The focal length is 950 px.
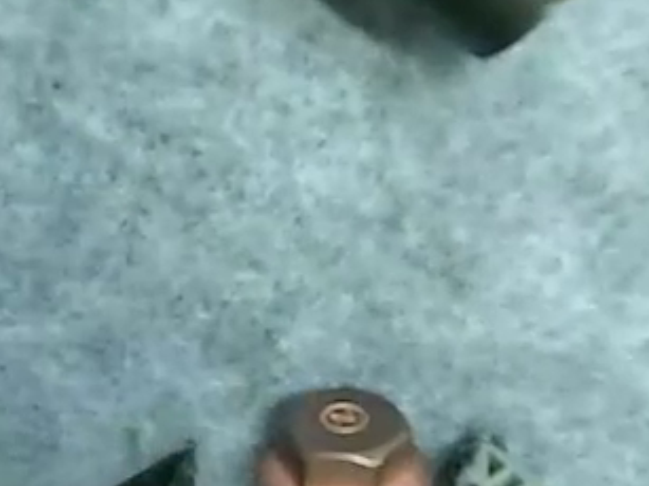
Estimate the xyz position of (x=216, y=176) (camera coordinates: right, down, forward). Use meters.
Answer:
(-0.012, -0.007, 0.106)

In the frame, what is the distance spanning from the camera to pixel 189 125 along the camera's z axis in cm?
10.4

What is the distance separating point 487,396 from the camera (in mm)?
116

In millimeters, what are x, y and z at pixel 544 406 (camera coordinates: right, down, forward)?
(26, 20, 117)

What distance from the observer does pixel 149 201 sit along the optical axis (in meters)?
0.11

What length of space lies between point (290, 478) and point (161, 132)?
41mm

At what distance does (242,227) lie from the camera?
108 mm

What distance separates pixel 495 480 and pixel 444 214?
0.101 ft

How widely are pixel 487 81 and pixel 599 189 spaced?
0.058ft

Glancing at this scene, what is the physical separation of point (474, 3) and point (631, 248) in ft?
0.12

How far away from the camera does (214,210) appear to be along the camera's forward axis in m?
0.11

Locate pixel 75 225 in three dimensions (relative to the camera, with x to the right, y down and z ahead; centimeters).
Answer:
(-2.8, -0.2, 10.7)

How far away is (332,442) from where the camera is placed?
10.5 centimetres

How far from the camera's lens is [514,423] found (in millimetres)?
117

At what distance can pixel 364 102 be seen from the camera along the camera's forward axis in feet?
0.34

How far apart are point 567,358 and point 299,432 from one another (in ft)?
0.11

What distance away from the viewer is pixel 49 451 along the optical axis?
115mm

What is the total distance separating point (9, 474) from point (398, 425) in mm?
50
